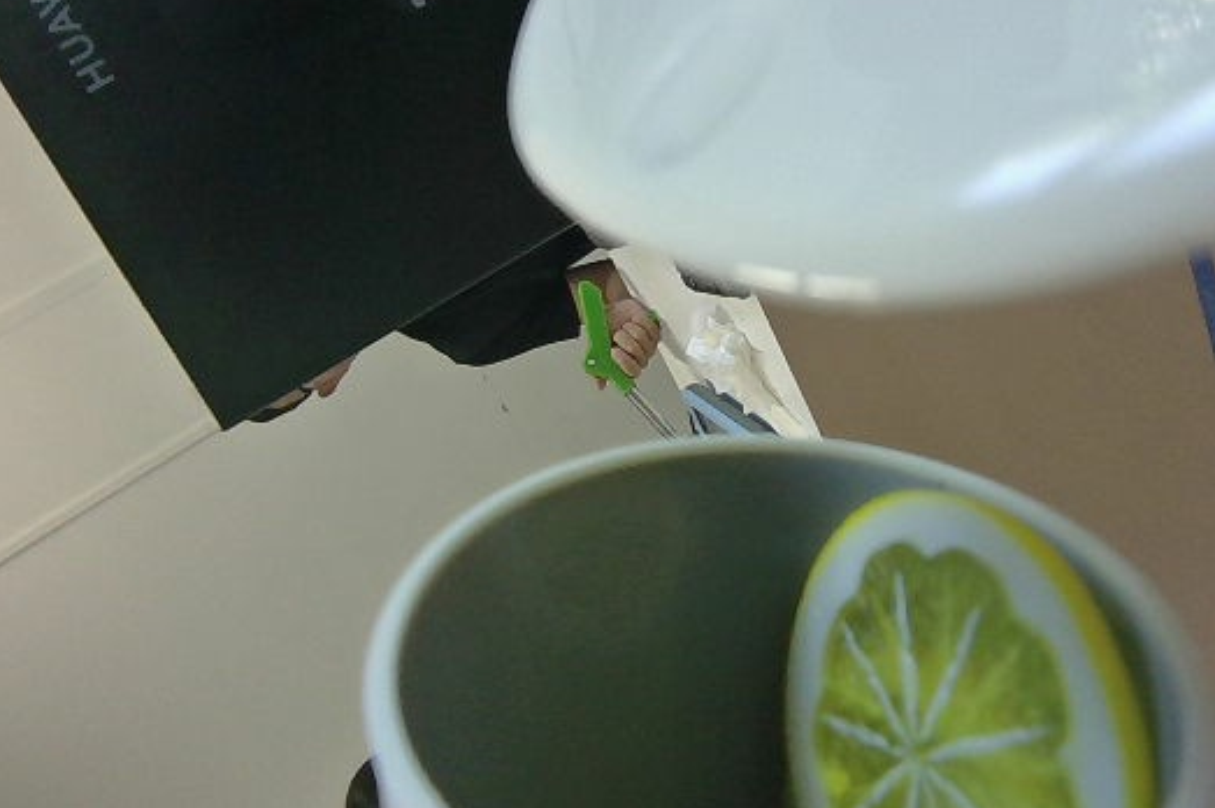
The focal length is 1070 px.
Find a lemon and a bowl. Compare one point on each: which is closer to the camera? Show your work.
Lemon: pixel (962, 693), depth ≈ 13.2 cm
Bowl: pixel (962, 40), depth ≈ 9.1 cm
Compare the depths: 9.1 < 13.2
Answer: bowl
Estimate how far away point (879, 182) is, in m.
0.088
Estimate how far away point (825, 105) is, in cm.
9.1
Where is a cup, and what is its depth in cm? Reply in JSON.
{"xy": [591, 667], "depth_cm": 14.7}
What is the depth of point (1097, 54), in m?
0.088
